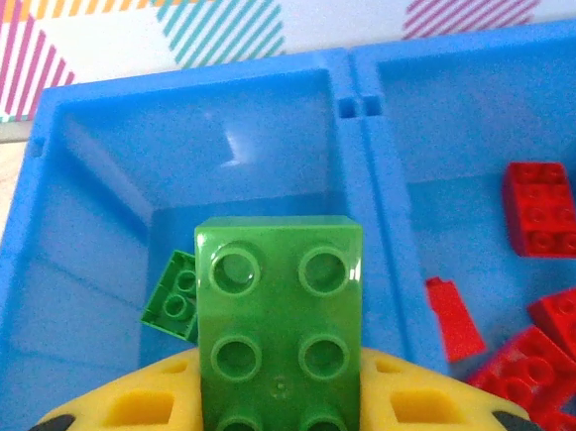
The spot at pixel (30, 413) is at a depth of 15 cm.
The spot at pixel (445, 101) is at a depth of 20 cm.
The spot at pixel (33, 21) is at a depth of 27 cm.
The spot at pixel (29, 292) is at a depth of 15 cm.
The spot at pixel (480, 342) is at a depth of 19 cm.
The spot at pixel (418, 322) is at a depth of 13 cm.
